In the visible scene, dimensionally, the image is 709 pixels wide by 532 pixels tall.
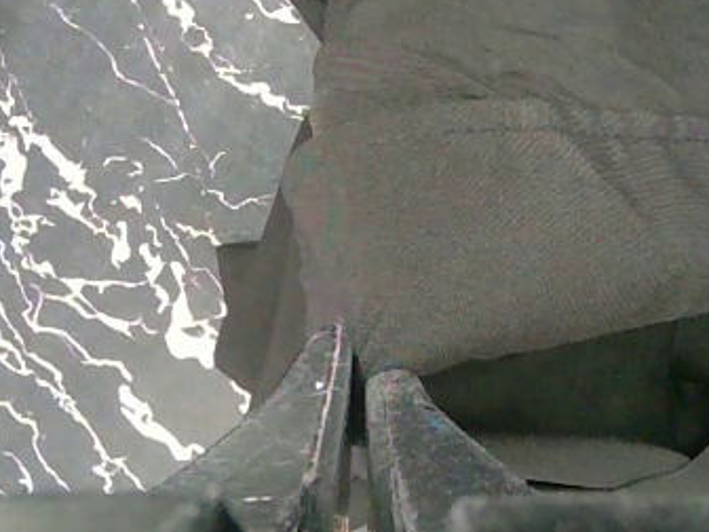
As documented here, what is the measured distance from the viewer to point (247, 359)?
389 mm

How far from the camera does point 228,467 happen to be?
86 millimetres

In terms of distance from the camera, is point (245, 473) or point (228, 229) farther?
point (228, 229)

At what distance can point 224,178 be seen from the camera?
418mm

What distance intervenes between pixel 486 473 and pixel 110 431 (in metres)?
0.398

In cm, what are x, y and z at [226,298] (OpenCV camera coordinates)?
(-6.4, 1.6, 41.8)

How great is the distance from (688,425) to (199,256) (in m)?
0.245

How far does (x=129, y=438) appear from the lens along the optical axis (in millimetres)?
445

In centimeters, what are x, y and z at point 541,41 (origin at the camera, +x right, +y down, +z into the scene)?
(5.0, -6.0, 21.8)

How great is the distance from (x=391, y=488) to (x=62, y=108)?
410 millimetres

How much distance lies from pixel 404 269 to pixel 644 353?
0.189 m

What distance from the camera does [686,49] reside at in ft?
0.779

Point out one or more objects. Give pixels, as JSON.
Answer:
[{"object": "shirt", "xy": [617, 180]}]

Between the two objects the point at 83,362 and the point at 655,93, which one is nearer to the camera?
the point at 655,93

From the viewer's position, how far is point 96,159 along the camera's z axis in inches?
17.28

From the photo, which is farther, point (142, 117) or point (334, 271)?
point (142, 117)

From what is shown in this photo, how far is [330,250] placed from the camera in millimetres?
136

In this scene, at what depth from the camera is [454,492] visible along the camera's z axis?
0.079m
